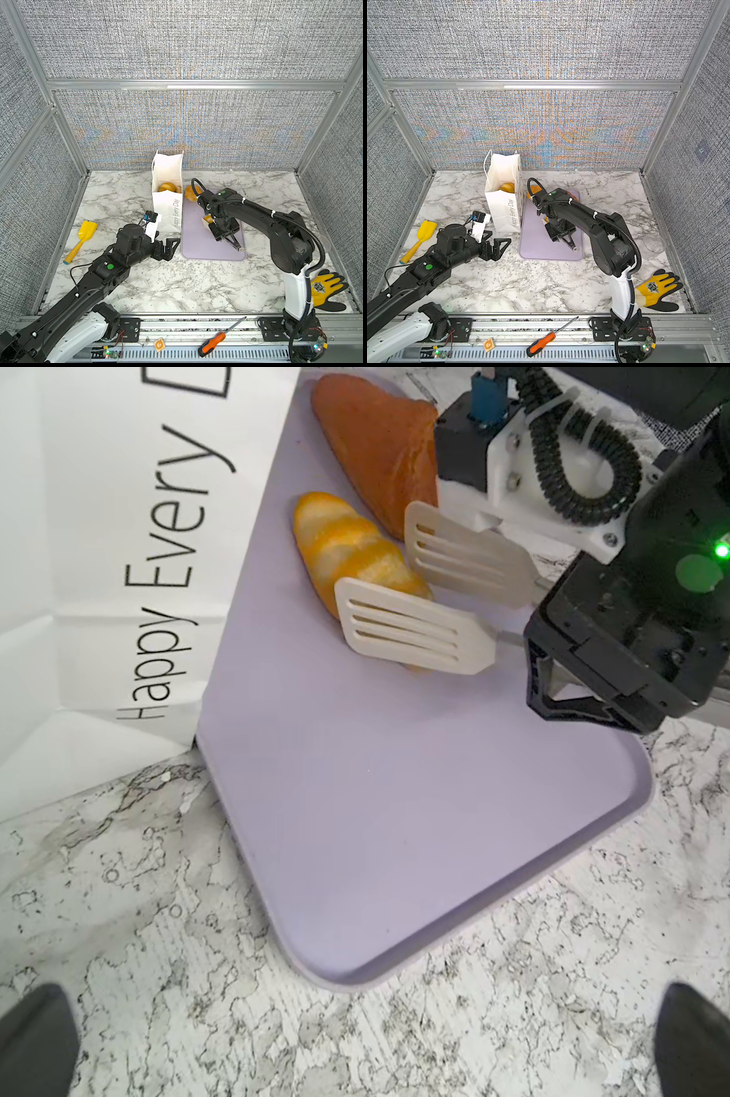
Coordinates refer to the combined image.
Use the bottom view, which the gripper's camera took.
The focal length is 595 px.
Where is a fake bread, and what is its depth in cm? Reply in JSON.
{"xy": [343, 548], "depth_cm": 35.1}
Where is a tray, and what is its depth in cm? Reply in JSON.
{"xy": [403, 834], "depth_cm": 31.0}
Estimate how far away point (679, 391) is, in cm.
16.0
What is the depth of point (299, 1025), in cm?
25.2
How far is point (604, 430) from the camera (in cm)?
22.4
